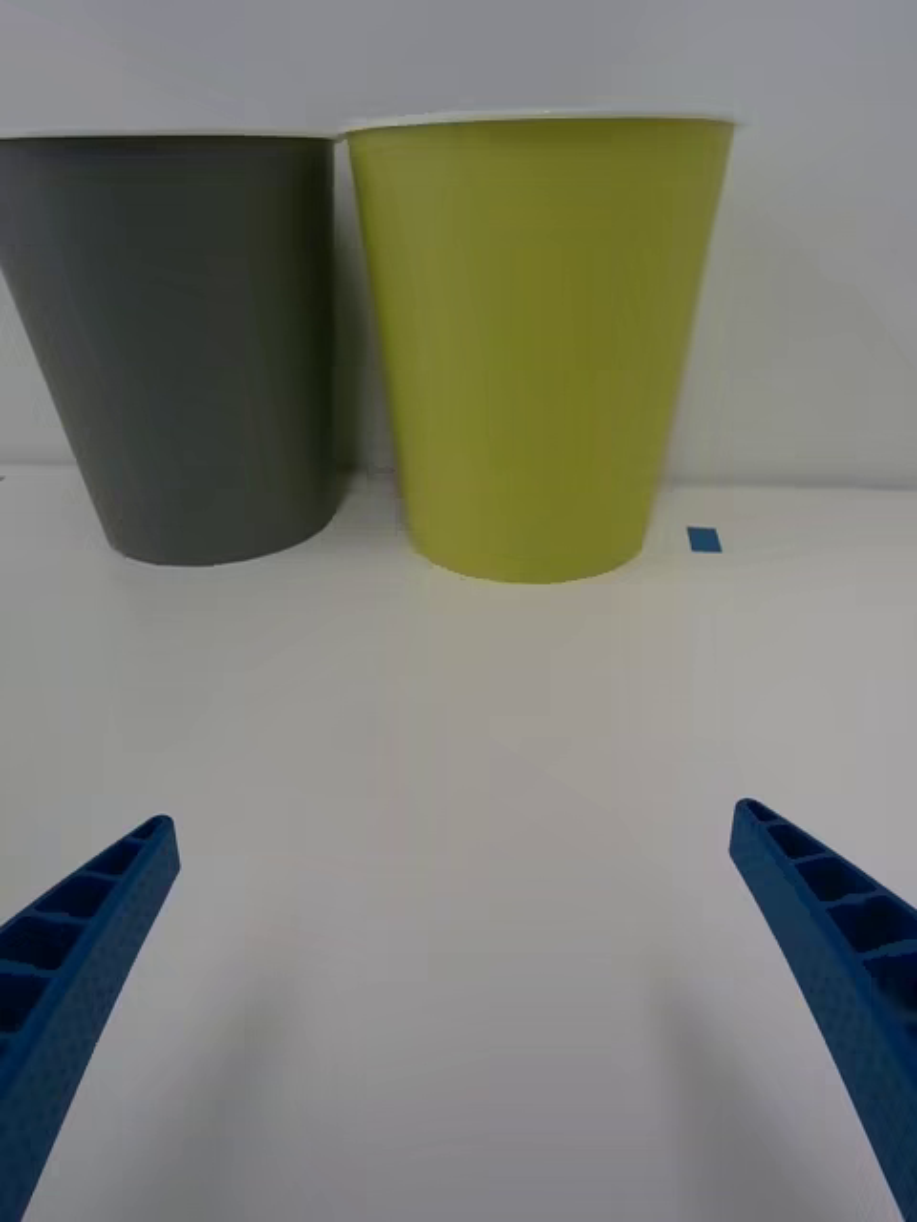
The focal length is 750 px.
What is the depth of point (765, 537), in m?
0.487
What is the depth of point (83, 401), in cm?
41.1
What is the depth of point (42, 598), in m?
0.430
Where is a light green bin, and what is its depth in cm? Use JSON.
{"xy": [537, 346], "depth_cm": 35.9}
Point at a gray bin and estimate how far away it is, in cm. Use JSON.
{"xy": [182, 346], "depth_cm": 38.9}
